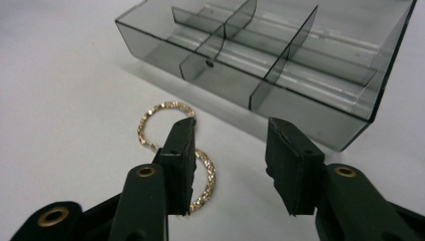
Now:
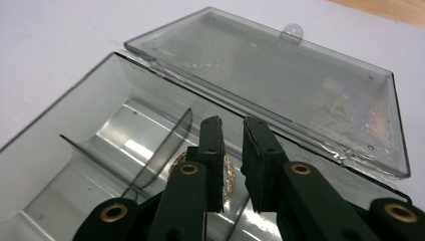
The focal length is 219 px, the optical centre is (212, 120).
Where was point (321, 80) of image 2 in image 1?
out of view
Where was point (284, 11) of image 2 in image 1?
out of view
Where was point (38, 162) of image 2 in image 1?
[159, 21]
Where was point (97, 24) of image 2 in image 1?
out of view
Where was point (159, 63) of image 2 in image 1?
out of view
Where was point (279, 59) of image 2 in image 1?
out of view
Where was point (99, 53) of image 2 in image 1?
out of view
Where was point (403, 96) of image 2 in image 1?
out of view
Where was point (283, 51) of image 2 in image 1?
out of view
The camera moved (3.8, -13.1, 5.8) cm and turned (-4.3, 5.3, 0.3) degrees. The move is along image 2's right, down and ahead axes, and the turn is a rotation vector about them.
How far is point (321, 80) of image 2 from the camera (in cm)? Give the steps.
Match in image 1: out of view, so can't triangulate
Depth by eye ≈ 18.1 cm
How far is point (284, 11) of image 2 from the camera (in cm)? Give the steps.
Match in image 1: out of view, so can't triangulate
Depth by eye ≈ 23.7 cm
